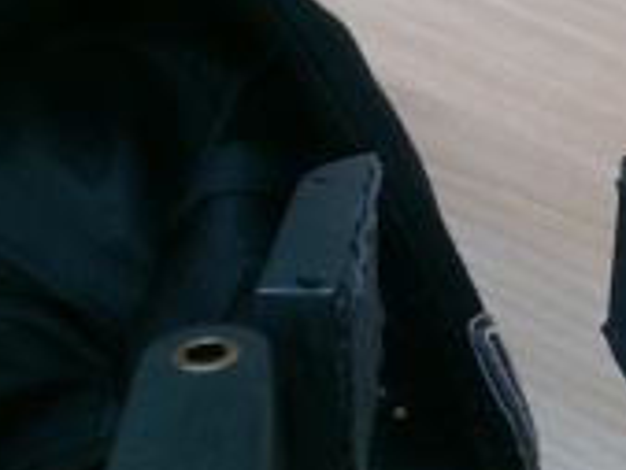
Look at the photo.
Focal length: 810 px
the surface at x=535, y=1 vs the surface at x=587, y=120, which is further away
The surface at x=535, y=1 is more distant.
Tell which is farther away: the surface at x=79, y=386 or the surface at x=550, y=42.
It would be the surface at x=550, y=42.
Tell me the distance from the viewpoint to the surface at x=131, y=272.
Depth: 19.9 cm.
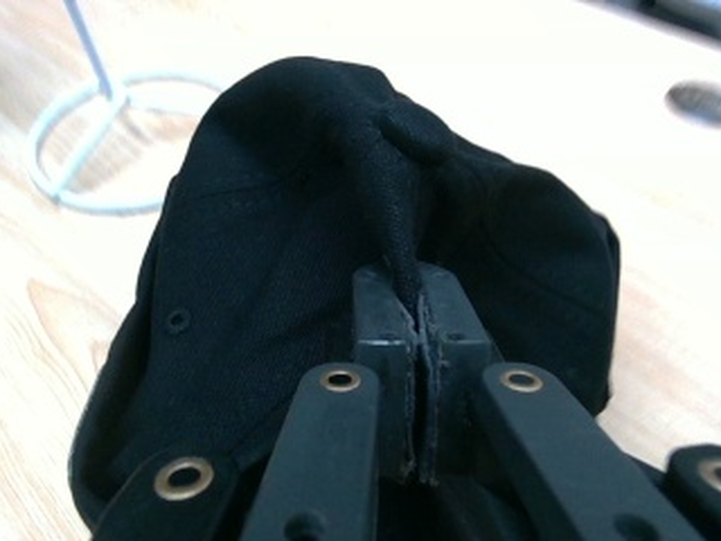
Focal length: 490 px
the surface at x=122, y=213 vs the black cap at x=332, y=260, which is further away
The surface at x=122, y=213 is more distant.
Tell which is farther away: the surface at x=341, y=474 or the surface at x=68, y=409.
It would be the surface at x=68, y=409.
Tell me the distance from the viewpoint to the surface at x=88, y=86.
Depth: 33.6 cm.
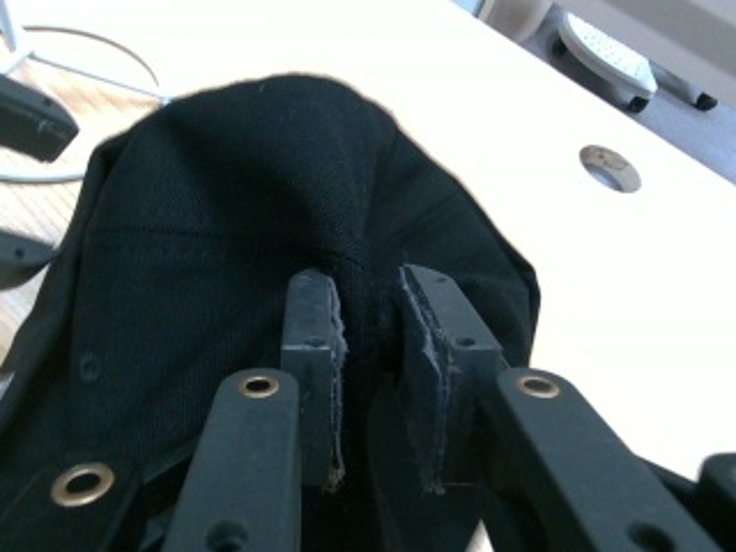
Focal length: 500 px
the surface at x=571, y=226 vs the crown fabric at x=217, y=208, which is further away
The surface at x=571, y=226 is more distant.
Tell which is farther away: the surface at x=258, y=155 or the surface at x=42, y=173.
It would be the surface at x=42, y=173.
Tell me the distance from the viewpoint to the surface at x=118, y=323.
Depth: 10.5 cm.
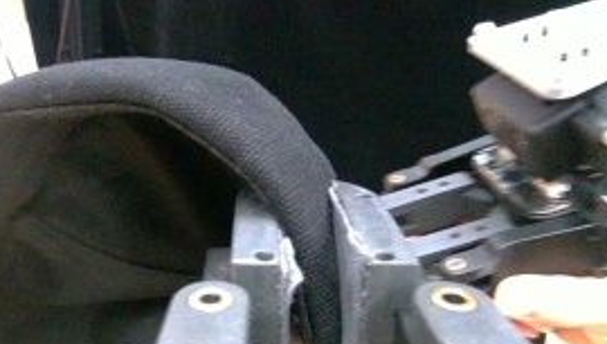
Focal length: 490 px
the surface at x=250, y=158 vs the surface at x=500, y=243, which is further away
The surface at x=500, y=243 is more distant.
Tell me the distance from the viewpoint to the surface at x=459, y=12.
Depth: 82.6 cm.
